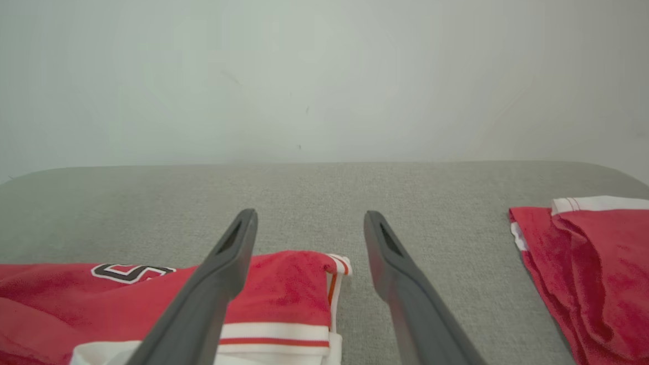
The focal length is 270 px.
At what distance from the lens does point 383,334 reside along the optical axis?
0.585 ft

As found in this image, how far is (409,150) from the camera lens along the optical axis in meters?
0.646

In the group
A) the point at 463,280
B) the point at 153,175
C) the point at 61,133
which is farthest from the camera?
the point at 61,133

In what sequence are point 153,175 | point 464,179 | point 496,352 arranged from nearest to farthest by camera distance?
1. point 496,352
2. point 464,179
3. point 153,175

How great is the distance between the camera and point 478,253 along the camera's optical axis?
0.233 metres

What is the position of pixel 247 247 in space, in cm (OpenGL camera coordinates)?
(-2.7, -2.3, -9.2)

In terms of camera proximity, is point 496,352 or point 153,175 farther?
point 153,175

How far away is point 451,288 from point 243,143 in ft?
1.946

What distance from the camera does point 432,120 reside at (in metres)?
0.603

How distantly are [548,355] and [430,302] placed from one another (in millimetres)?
167

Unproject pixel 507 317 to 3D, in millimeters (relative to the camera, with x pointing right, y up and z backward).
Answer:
(128, -94, -186)

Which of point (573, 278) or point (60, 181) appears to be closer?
point (573, 278)

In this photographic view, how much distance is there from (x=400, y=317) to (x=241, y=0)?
617 mm

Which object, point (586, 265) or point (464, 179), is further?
point (464, 179)

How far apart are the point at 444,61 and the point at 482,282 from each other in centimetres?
46.5

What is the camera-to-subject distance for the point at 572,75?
0.526m

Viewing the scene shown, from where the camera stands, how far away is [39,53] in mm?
619

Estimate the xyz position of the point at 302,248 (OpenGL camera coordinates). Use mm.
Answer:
(-20, -60, -244)

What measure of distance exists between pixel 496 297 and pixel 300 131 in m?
0.529

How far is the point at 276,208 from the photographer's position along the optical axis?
0.983ft

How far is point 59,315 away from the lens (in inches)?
7.43

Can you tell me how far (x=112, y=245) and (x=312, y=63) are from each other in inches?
18.61

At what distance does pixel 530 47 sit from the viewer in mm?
512
